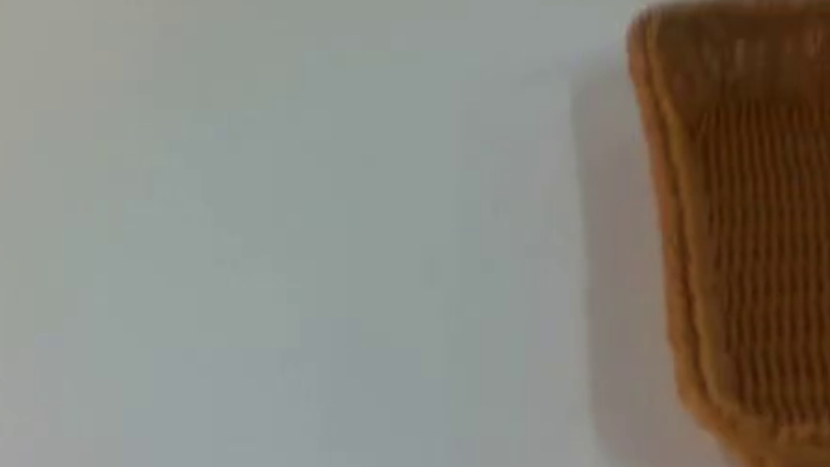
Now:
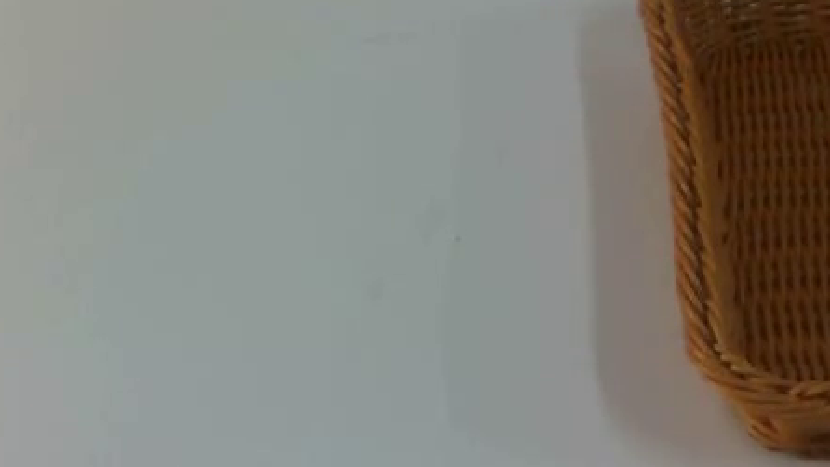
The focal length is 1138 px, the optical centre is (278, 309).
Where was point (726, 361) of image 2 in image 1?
[719, 406]
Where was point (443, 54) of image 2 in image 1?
[441, 112]
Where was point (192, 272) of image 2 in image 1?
[198, 321]
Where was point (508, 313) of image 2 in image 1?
[507, 360]
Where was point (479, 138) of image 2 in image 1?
[476, 192]
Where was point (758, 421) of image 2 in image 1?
[752, 463]
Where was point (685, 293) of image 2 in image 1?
[677, 341]
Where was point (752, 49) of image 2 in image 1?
[740, 107]
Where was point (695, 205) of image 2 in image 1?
[685, 256]
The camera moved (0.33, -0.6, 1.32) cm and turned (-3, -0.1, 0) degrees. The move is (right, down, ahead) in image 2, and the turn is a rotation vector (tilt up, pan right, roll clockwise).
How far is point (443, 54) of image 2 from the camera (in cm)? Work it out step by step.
Same point in image 1: (441, 112)
Lens distortion: small
Corrected for the turn = (441, 112) rotated by (3, 0.1, 0) degrees = (445, 50)
Parallax in y = 50 - 54 = -4 px, too small to triangulate
Depth ≈ 63.7 cm
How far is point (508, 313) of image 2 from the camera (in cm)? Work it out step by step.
Same point in image 1: (507, 360)
Lens distortion: small
Corrected for the turn = (507, 360) rotated by (3, 0.1, 0) degrees = (509, 300)
Parallax in y = 300 - 313 = -13 px
Pixels from centre = 300 - 309 = -9 px
Depth = (focal length · move down - pixels from centre · move ahead) / parallax = (1138 · (-0.6) - (-9) · 1.32) / (-13) = (-682.8 - (-11.88)) / (-13) = -670.92 / (-13) = 51.6 cm
